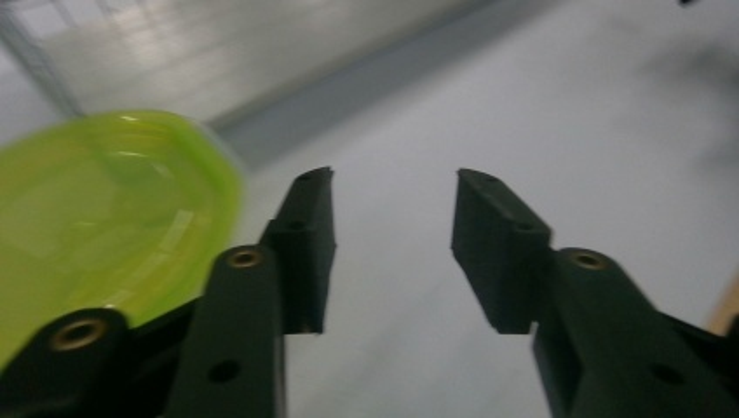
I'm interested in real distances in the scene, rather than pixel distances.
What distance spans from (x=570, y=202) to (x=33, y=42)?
364 mm

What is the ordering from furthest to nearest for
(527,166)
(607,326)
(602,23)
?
(602,23), (527,166), (607,326)

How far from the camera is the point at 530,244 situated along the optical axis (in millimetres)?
79

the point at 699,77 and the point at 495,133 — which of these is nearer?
the point at 495,133

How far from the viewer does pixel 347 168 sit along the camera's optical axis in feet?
0.72

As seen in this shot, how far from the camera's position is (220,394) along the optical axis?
4.9 centimetres

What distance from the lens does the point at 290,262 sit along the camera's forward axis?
3.27 inches

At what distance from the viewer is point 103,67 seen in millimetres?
245

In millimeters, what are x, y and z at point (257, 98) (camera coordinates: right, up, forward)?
(-68, 67, 229)

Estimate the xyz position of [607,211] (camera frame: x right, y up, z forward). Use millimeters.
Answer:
(132, -1, 209)

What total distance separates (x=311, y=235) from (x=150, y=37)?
264 mm

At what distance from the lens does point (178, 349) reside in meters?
0.07

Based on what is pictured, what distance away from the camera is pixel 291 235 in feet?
0.27

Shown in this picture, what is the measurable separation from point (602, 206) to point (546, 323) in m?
0.17

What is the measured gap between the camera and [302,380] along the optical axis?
155 mm

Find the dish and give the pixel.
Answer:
(103, 216)

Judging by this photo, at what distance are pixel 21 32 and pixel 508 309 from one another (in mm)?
343

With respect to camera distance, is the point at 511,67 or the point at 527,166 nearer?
the point at 527,166
